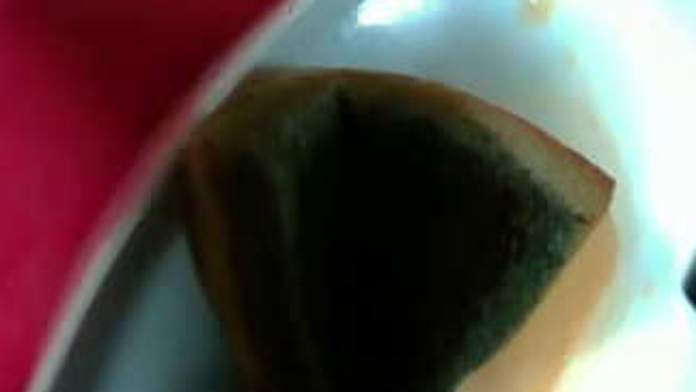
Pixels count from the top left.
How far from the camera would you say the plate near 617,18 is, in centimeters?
About 13.6 cm.
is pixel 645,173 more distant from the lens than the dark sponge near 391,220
Yes
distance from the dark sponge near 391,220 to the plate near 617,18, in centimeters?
Around 8.6 cm.
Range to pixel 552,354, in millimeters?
160 mm.
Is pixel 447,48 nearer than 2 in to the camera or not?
No
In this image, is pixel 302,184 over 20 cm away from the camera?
No
